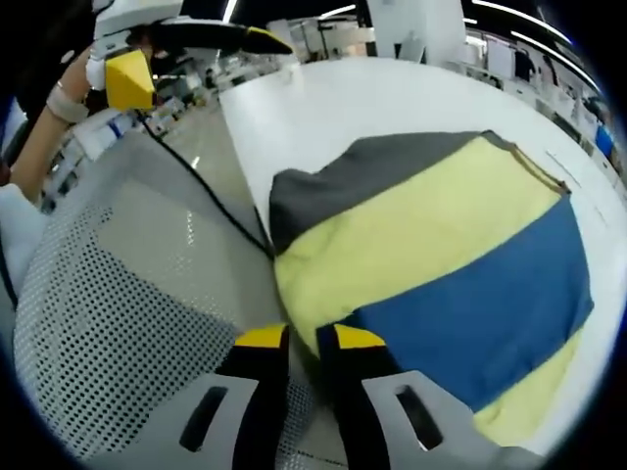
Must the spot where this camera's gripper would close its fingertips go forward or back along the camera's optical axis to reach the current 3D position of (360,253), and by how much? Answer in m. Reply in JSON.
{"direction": "forward", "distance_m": 0.022}

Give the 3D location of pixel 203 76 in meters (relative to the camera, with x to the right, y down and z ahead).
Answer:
(-2.621, -3.912, 3.490)

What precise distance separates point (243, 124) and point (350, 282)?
1.502 ft

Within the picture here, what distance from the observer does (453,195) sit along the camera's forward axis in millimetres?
163

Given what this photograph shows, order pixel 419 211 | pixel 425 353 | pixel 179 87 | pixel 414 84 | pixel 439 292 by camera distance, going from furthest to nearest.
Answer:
pixel 179 87 → pixel 414 84 → pixel 419 211 → pixel 439 292 → pixel 425 353

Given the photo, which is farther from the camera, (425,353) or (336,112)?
(336,112)

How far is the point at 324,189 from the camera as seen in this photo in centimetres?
18.6

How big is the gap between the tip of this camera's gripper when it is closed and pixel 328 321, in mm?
4

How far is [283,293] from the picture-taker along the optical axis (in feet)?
0.504

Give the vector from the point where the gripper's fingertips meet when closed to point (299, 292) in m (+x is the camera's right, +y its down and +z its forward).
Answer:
(-0.019, -0.014, 0.021)

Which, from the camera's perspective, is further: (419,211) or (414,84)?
(414,84)

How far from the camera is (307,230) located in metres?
0.161

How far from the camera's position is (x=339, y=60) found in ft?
3.628

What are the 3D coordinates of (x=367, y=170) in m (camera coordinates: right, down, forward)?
(0.060, -0.067, 0.202)

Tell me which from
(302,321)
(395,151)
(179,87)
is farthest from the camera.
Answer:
(179,87)

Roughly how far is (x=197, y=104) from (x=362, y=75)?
17.402ft

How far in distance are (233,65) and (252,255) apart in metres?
5.713

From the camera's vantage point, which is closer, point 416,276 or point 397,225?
point 416,276

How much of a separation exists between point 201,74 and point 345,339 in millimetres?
5866

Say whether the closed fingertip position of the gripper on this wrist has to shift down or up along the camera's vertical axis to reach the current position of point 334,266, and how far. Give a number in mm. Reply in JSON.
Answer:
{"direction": "up", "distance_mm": 32}

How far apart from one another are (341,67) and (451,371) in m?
1.232

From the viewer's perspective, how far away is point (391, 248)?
0.147 m

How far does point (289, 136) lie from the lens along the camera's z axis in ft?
1.045

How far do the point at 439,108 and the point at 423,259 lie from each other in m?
0.394

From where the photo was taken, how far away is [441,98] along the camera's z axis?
360mm

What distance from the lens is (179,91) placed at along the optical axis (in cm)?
348.2

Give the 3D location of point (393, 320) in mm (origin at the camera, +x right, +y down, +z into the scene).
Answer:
(48, 49, 105)
